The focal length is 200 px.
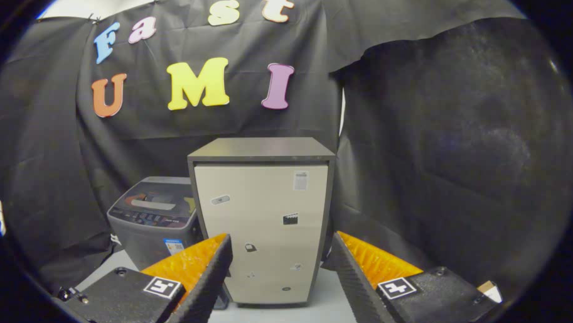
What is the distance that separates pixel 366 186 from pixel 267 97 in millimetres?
735

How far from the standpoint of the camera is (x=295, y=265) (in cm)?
59.9

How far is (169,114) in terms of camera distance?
978mm

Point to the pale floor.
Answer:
(286, 322)

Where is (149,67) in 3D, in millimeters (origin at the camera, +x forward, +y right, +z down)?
(858, -818, -633)

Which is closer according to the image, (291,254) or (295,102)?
(291,254)

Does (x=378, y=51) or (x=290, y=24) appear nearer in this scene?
(x=378, y=51)

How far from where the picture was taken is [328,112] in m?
1.045

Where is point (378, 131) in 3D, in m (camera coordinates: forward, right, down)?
(0.763, 0.380, -0.139)

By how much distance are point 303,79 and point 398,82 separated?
59.0 cm

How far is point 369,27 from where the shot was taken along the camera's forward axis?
0.530 m

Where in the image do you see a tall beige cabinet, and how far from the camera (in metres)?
(262, 224), 0.538 metres

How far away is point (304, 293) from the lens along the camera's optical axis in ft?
2.146

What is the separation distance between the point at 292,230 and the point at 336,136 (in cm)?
68.5

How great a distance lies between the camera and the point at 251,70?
3.233ft

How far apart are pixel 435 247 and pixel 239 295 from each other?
0.758 metres

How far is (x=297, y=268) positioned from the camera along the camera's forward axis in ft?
1.980

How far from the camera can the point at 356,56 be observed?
66.9 cm

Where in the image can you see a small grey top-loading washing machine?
(154, 219)

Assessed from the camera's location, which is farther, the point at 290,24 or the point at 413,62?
the point at 290,24
